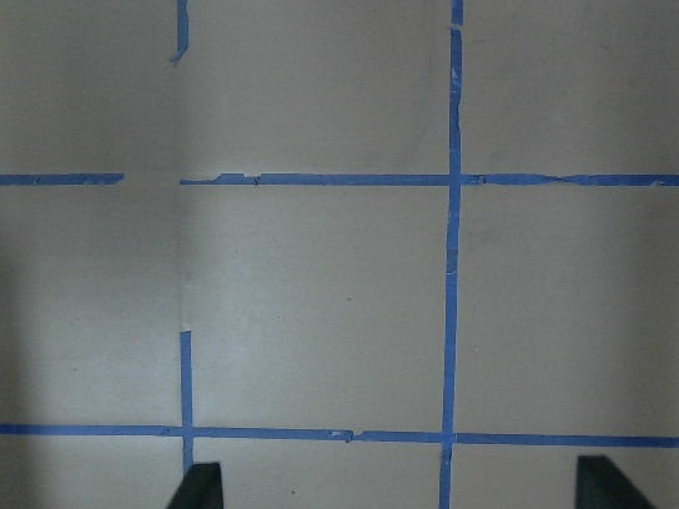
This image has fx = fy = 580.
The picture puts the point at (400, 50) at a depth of 515 millimeters.
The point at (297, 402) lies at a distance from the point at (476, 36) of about 368 millimeters.
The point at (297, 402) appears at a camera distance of 546 millimeters.
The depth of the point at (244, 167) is 532 millimeters.
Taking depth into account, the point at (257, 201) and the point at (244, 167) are 33 millimeters apart.
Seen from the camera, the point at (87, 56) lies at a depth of 533 millimeters.
